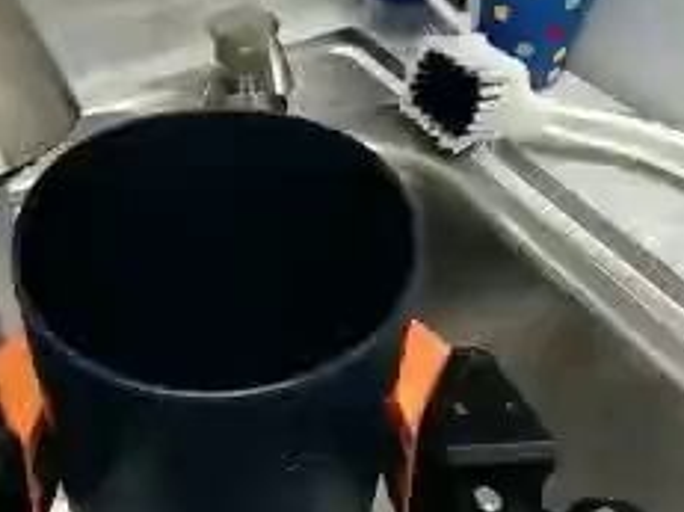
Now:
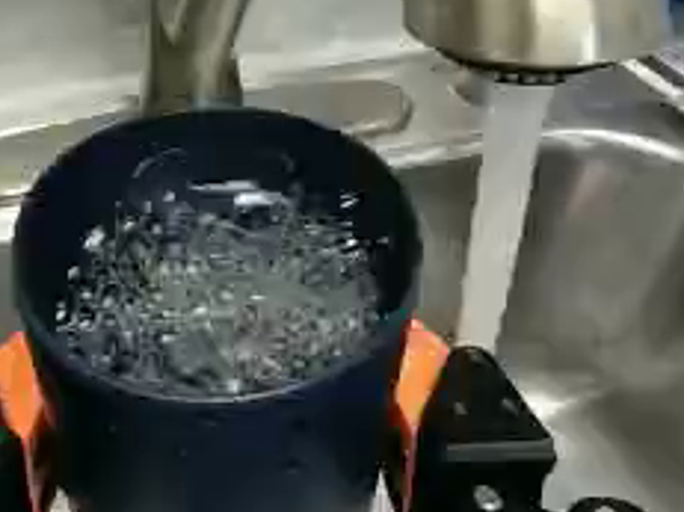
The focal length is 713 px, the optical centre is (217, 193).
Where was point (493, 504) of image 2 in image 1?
on the gripper
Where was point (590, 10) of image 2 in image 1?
out of view
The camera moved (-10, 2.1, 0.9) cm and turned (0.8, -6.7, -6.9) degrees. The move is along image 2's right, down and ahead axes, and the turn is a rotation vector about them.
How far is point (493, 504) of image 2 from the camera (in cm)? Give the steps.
Match in image 1: it moves with the camera, so can't triangulate
Estimated depth ≈ 12.1 cm
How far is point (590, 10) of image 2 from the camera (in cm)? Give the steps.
Match in image 1: out of view, so can't triangulate
Estimated depth ≈ 13.9 cm
